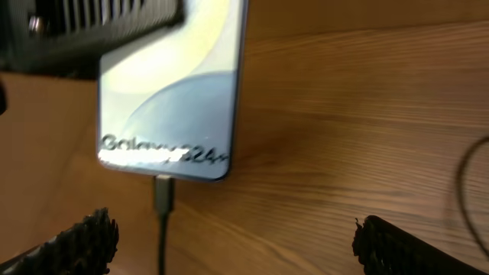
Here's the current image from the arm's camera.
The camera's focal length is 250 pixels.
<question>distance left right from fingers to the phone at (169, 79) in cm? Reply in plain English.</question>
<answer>The TCP must translate sideways to align with the phone at (169, 79), by 3.6 centimeters left.</answer>
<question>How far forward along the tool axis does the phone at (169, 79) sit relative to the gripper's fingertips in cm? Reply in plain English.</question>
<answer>The along-axis distance from the fingertips to the phone at (169, 79) works out to 4.9 centimeters.</answer>
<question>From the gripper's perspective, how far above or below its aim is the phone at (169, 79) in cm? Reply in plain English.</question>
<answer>According to the wrist camera, the phone at (169, 79) sits relative to the claw's center line at 4.6 centimeters up.</answer>
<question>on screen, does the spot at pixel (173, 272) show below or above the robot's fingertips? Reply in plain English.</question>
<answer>In the photo, the spot at pixel (173, 272) is below the robot's fingertips.</answer>
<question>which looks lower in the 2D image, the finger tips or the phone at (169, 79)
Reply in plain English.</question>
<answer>In the 2D image, the finger tips appear lower than the phone at (169, 79).</answer>
